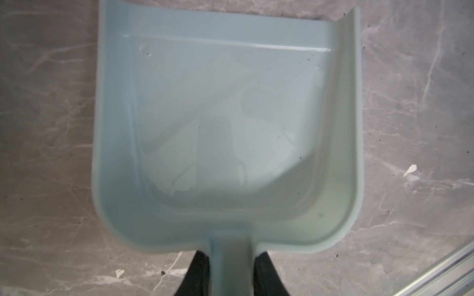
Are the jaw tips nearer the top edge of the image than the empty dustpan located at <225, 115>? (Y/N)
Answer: N
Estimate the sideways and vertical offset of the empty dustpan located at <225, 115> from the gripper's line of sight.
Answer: Left: 2 mm, up: 57 mm
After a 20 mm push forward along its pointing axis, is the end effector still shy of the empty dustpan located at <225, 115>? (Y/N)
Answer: Y
